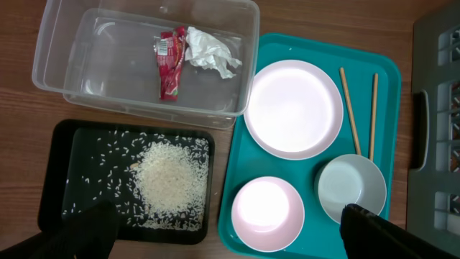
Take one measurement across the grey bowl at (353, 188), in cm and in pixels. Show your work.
Physical size: about 11.4 cm
Edge pixels: (318, 194), (384, 179)
Apparent size = sqrt((384 - 318)^2 + (194 - 179)^2) = 68 px
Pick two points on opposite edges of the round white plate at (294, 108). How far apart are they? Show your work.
Physical size: about 18.4 cm
Edge pixels: (281, 157), (308, 63)
Apparent size = sqrt((308 - 281)^2 + (157 - 63)^2) = 98 px
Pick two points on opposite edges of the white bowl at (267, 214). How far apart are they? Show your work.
Physical size: about 12.0 cm
Edge pixels: (231, 214), (304, 214)
Apparent size = 304 - 231 = 73 px
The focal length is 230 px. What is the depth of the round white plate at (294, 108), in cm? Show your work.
Distance = focal length * physical size / apparent size = 230 * 18.4 / 98 = 43.2 cm
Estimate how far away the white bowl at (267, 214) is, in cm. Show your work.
Distance = focal length * physical size / apparent size = 230 * 12.0 / 73 = 37.8 cm
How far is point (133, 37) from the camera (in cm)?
44.6
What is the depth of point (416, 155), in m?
0.460
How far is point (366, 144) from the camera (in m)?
0.452
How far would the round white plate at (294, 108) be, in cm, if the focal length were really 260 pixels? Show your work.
Distance = focal length * physical size / apparent size = 260 * 18.4 / 98 = 48.8 cm
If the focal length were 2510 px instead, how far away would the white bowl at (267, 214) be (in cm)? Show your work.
Distance = focal length * physical size / apparent size = 2510 * 12.0 / 73 = 412.6 cm
